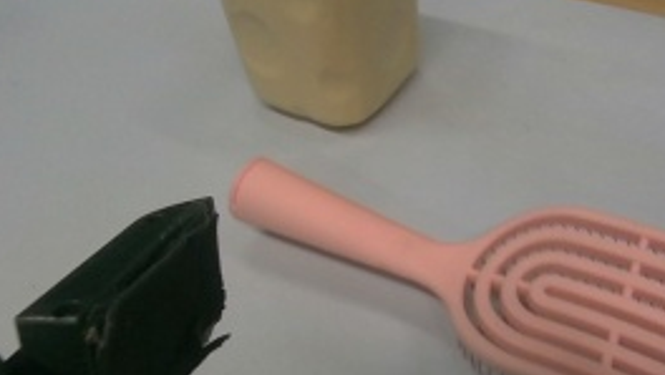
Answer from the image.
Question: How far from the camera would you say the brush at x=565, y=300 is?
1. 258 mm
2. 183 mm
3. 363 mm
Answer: 2

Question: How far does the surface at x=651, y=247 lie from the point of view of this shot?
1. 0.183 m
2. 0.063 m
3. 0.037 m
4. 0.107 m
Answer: 1

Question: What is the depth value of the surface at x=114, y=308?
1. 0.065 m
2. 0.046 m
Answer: 1

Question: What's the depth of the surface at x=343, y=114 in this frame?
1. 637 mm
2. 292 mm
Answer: 2

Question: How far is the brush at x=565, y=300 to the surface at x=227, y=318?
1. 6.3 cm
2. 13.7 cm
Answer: 2

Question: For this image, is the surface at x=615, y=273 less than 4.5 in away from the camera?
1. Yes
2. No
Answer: 2

